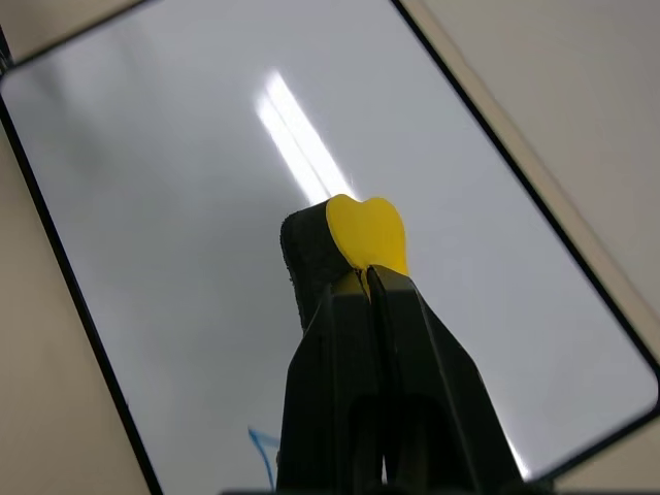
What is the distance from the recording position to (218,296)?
21.0 cm

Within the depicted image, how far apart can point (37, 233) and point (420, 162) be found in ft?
0.676

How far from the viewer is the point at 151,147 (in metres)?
0.226

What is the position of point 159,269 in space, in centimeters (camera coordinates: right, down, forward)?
(-8.7, 1.2, 21.4)

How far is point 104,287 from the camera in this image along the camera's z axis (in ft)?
0.705

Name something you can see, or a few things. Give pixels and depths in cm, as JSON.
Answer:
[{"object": "yellow eraser", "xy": [364, 233], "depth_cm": 12.1}]

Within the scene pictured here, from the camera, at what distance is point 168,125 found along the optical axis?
0.228 metres

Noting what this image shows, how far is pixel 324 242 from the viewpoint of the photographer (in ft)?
0.372

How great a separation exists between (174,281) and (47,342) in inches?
2.72

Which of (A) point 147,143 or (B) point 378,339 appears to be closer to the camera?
(B) point 378,339

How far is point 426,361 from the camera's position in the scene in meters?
0.065

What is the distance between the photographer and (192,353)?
0.205 metres

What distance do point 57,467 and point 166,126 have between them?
0.182 metres

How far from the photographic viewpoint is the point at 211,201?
219 mm

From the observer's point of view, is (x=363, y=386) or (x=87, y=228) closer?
(x=363, y=386)

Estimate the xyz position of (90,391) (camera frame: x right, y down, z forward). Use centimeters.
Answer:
(-11.8, 7.3, 20.3)
